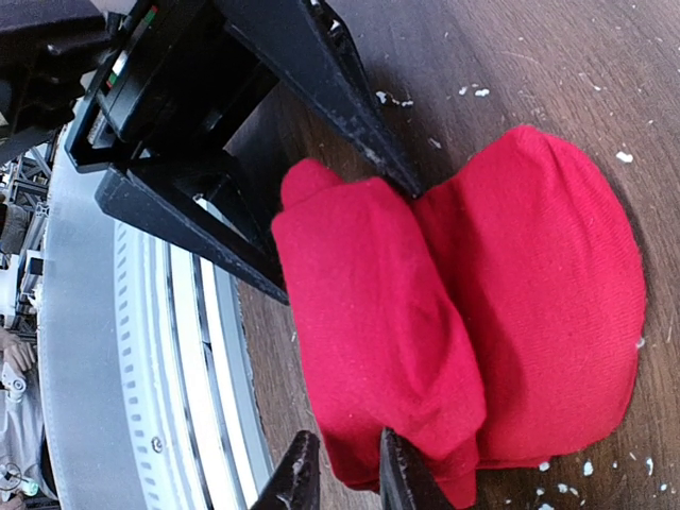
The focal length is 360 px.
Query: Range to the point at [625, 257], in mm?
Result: 66 mm
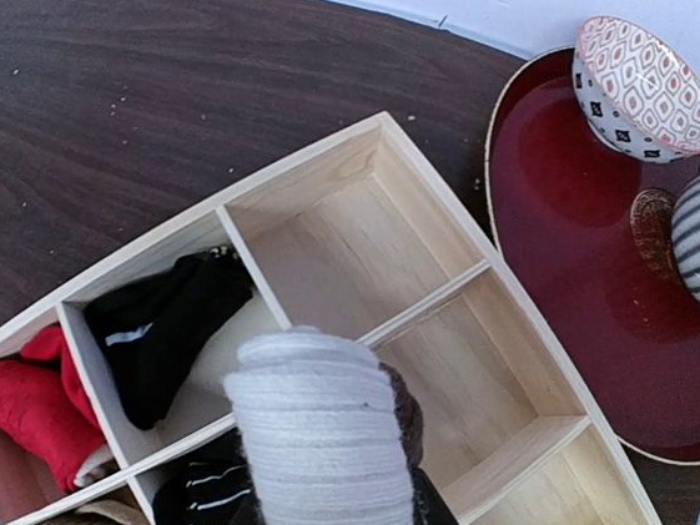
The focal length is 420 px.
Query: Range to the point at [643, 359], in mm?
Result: 209 mm
